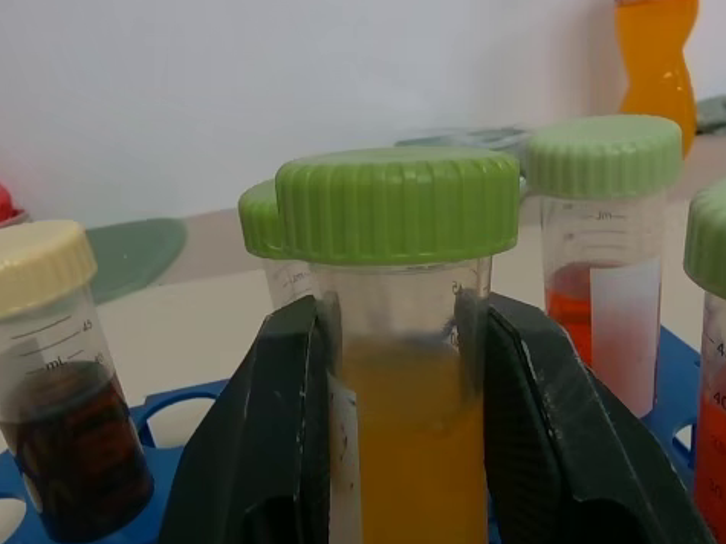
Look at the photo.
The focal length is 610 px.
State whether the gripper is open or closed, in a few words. Closed around a tube.
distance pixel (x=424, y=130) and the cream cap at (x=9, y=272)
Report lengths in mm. 496 mm
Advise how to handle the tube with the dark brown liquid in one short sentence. Grip it gently around the sides and keep it upright so the liquid doesn't spill.
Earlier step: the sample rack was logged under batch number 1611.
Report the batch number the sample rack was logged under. The sample rack was logged under batch number 1611.
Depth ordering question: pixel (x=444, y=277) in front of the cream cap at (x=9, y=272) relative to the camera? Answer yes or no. yes
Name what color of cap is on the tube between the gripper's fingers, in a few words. A bright green cap.
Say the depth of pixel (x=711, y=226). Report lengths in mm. 91 mm
